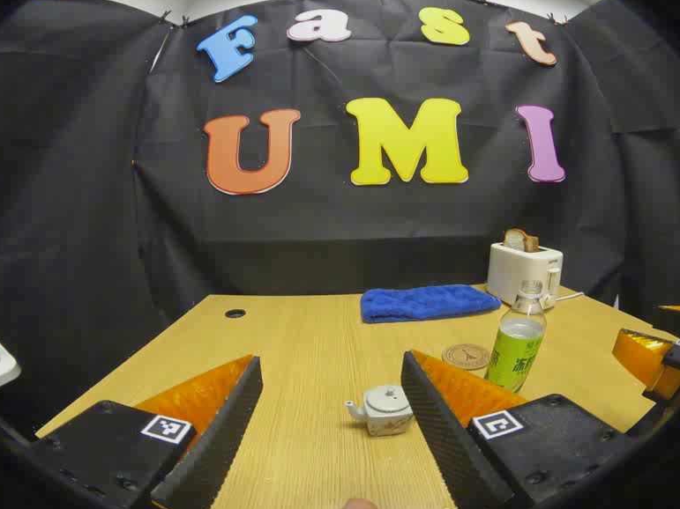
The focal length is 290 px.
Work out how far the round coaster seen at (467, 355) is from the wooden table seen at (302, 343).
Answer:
about 30.9 centimetres
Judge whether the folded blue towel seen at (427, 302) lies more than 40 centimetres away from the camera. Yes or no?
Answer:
yes
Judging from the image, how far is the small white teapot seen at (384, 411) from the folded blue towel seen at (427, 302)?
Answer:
about 42.4 centimetres
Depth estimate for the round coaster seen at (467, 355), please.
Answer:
about 43.1 centimetres
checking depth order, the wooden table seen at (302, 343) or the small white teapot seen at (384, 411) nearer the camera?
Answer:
the small white teapot
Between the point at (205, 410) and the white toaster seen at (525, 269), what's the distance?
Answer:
about 66.5 centimetres
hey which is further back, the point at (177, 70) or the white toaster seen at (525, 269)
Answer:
the point at (177, 70)
